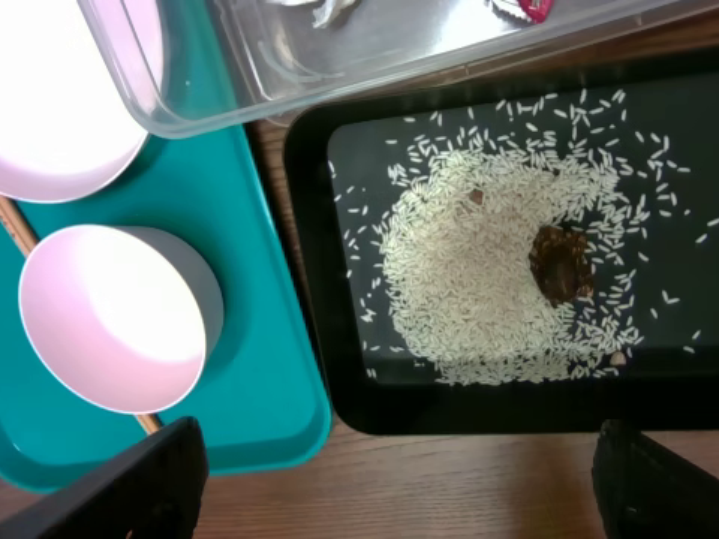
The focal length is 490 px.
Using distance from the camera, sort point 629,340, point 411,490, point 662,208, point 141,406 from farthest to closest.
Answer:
point 411,490, point 141,406, point 629,340, point 662,208

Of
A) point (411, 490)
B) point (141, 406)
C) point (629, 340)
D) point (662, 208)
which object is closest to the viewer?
point (662, 208)

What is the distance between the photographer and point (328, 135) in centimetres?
27.5

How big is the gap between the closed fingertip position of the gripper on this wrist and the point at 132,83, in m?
0.169

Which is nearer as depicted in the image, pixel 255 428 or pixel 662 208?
pixel 662 208

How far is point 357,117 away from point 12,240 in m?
0.261

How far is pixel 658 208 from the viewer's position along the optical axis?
246 millimetres

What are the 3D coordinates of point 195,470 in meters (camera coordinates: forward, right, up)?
(0.095, -0.031, -0.038)

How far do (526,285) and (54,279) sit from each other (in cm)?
28.1

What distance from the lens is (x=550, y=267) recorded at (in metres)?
0.249

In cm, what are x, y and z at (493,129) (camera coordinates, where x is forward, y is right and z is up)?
(25.5, 7.2, 7.5)

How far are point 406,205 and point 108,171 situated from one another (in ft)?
0.591

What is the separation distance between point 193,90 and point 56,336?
173 mm

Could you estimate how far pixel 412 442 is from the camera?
0.331 metres

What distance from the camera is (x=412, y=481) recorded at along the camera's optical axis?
0.341 metres

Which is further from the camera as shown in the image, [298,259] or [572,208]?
[298,259]

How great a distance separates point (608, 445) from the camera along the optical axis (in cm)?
8.5

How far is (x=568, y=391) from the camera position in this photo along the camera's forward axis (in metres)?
0.285

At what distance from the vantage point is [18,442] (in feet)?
1.364

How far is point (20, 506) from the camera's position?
1.461 feet

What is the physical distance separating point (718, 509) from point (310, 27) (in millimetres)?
267

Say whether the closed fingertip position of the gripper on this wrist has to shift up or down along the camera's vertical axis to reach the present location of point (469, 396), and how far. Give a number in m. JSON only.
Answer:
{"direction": "down", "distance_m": 0.045}

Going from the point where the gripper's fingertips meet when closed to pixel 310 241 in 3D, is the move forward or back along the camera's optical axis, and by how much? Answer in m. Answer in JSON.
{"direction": "forward", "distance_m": 0.182}

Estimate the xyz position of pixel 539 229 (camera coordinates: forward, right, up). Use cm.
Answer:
(26.0, 9.9, 2.2)

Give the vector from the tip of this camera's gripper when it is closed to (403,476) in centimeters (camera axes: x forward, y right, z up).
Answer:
(24.7, 2.4, -11.2)

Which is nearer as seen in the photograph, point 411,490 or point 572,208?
point 572,208

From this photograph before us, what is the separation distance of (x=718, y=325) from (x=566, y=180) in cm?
12.0
